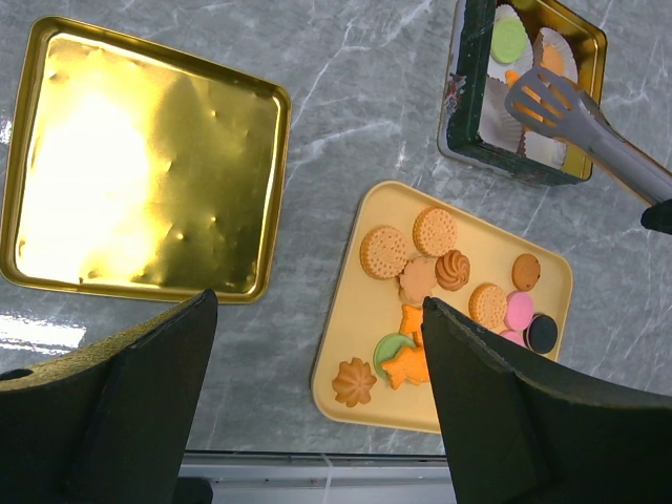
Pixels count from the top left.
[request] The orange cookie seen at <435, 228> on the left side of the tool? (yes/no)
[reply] No.
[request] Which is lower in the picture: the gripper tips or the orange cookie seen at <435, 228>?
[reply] The gripper tips.
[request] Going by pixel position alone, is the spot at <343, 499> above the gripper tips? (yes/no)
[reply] No.
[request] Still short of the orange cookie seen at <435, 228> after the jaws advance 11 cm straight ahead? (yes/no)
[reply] Yes.
